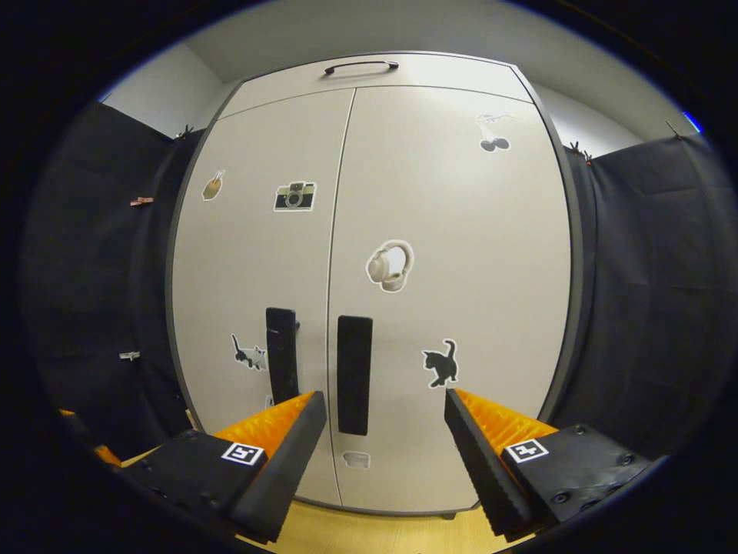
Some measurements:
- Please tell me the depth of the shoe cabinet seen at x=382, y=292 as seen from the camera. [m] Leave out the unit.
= 0.229
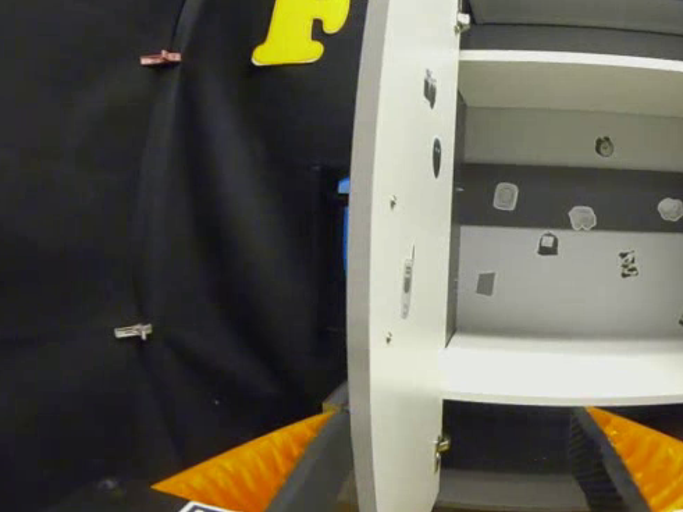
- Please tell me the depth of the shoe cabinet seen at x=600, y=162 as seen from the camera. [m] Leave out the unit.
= 0.511
